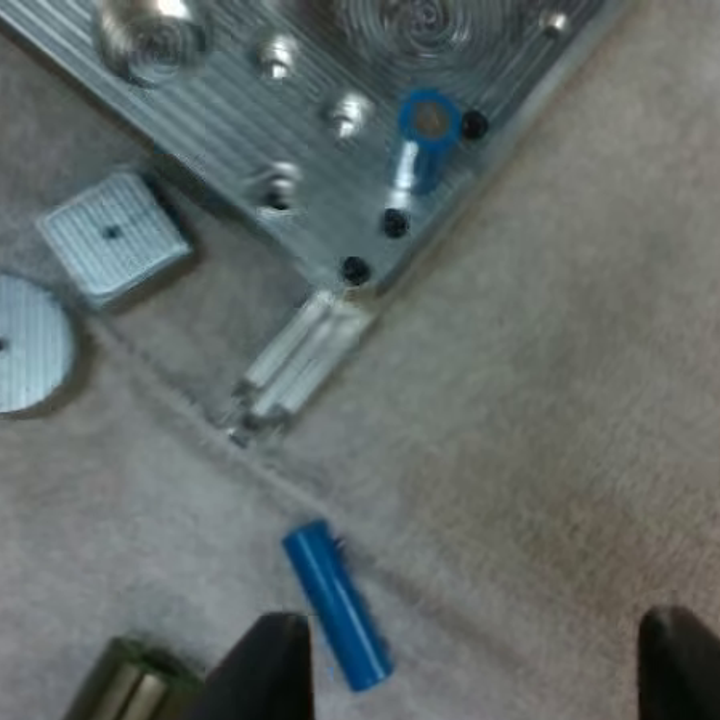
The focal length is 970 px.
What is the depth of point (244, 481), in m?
0.380
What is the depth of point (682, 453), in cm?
40.2
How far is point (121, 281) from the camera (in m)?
0.353
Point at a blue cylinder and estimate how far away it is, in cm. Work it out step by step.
Pixel: (351, 634)
Opposite edges: (301, 528), (376, 683)
Size in pixels = √((376 − 301)² + (683 − 528)²) = 172 px
True size ≈ 6.4 cm
Depth = focal length × true size / size in pixels = 970 × 6.4 / 172 = 36.1 cm
